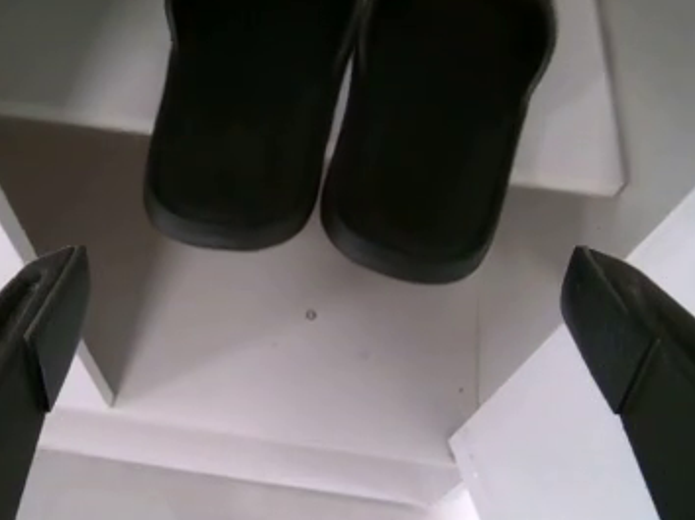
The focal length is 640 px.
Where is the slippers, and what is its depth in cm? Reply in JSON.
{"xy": [356, 110], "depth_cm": 27.4}
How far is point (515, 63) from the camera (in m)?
0.272
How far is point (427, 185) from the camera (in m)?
0.263
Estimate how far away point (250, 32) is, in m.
0.282
